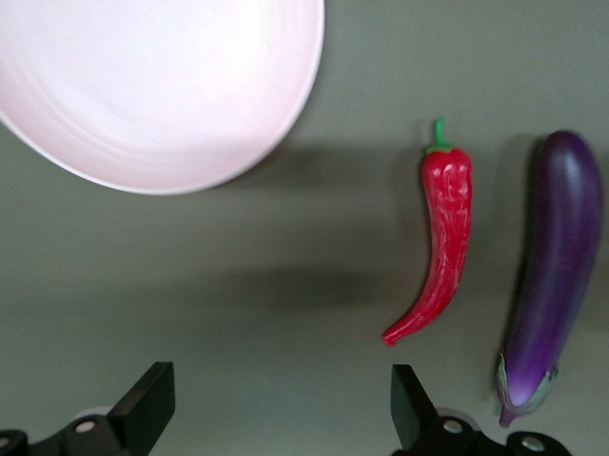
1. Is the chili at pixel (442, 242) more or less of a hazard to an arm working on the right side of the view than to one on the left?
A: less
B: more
B
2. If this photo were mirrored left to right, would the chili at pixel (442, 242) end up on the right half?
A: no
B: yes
A
